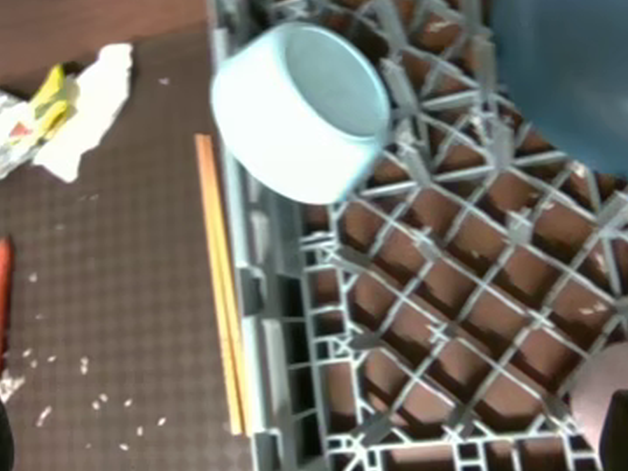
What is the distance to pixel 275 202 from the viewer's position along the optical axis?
1.286 feet

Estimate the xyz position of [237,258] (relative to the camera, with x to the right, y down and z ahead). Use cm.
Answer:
(-4.6, 1.3, 33.8)

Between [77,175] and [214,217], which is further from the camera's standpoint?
[77,175]

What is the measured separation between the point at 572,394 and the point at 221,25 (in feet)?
1.046

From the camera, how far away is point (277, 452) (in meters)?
0.334

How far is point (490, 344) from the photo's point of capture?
1.230 feet

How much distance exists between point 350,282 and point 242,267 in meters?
0.092

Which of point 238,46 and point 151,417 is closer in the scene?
point 238,46

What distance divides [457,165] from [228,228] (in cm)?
18.4

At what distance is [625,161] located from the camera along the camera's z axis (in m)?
0.301

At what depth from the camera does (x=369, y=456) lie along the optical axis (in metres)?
0.382

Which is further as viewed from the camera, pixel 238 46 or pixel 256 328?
pixel 238 46

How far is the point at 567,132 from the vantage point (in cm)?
30.9

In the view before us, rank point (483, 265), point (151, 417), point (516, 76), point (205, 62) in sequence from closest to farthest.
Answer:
point (516, 76) → point (483, 265) → point (151, 417) → point (205, 62)

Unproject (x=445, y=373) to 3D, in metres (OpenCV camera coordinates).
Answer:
(0.088, 0.093, 0.382)

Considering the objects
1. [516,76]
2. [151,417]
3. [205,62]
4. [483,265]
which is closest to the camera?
[516,76]

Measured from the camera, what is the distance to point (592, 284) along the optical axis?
35.1 cm

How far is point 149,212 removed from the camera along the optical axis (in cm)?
47.9

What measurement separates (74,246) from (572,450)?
0.418 m

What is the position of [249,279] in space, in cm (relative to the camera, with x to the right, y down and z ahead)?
(-3.9, 2.6, 34.6)

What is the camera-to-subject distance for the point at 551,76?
11.91 inches

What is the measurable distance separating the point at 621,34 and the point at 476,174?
0.125 metres

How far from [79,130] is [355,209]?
0.881ft
